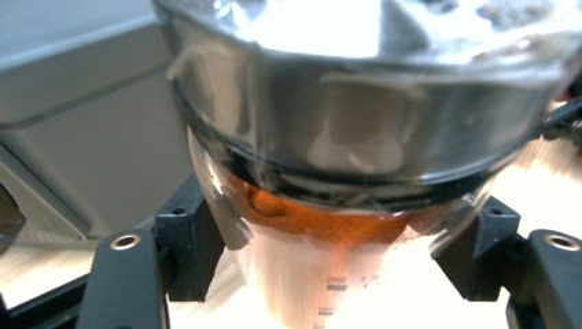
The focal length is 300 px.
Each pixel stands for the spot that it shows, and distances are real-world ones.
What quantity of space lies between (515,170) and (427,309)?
0.17 meters

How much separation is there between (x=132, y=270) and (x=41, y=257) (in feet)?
0.68

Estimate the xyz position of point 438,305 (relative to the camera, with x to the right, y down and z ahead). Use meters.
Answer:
(0.097, 0.093, 0.196)

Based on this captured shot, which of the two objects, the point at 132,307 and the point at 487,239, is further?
the point at 487,239

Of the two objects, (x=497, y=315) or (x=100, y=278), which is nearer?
(x=100, y=278)

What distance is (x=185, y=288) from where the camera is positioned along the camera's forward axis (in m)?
0.08

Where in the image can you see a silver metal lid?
[343,137]

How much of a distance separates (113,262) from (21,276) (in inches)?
8.03

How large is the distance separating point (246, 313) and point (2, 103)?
0.575 ft

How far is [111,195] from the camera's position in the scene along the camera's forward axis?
8.18 inches

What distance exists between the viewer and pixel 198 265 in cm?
7.5

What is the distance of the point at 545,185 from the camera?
0.886 ft

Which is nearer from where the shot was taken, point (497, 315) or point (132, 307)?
point (132, 307)

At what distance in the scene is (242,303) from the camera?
19.3 cm

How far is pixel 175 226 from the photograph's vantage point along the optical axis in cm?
7.1

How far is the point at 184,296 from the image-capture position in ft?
0.25

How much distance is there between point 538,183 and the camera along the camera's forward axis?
0.27 metres

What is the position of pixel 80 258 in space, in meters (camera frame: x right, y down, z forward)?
(-0.147, 0.065, 0.206)
